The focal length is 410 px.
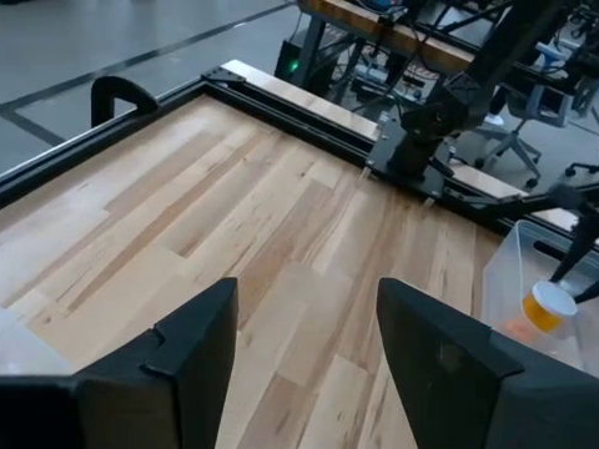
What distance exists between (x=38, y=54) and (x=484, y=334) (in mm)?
2828

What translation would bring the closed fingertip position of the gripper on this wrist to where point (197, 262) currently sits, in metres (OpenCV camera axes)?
(-0.113, 0.021, 0.316)

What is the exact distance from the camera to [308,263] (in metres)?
0.47

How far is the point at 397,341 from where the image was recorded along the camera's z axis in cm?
9.3

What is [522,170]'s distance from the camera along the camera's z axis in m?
2.77

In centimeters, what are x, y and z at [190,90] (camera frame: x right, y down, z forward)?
(-18.2, -22.2, 66.1)

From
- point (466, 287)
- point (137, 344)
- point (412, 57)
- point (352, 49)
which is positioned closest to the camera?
point (137, 344)

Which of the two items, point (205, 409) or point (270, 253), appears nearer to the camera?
point (205, 409)

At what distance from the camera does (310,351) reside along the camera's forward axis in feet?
1.28

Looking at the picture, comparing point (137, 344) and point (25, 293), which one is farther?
point (25, 293)

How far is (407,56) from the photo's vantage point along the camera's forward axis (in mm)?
1550

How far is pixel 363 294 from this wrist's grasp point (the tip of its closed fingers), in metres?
0.37

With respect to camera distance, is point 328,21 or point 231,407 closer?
point 231,407

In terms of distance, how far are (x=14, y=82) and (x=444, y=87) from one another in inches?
87.65

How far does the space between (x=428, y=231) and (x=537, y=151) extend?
9.398ft

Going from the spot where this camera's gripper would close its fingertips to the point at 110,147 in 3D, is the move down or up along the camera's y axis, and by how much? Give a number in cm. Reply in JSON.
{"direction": "up", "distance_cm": 12.1}

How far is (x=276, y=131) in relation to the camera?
67.5 cm

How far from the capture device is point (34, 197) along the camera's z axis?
419mm

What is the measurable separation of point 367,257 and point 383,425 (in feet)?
0.68

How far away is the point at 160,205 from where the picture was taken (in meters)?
0.47

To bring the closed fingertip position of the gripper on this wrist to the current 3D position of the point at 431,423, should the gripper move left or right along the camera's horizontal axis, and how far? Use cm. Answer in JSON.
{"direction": "right", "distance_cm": 2.1}

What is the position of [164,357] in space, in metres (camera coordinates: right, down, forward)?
(-0.021, 0.021, 0.062)

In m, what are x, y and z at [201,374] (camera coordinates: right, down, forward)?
(-0.017, 0.026, 0.069)

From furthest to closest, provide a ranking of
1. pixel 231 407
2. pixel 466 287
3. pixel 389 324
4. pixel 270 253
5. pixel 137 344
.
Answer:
pixel 466 287 > pixel 270 253 > pixel 231 407 > pixel 389 324 > pixel 137 344

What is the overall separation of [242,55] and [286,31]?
88.8 cm

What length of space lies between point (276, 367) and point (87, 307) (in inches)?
7.00

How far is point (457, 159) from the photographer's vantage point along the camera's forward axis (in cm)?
79.0
